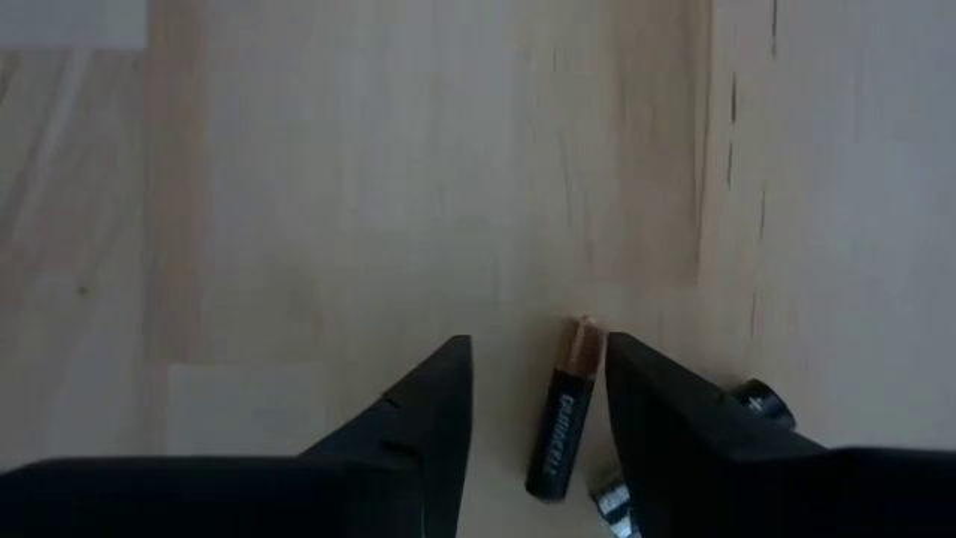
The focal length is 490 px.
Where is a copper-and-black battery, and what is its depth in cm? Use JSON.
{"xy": [563, 414], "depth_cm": 11.7}
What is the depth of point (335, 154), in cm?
12.1
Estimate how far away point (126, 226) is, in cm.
12.0
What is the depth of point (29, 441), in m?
0.120
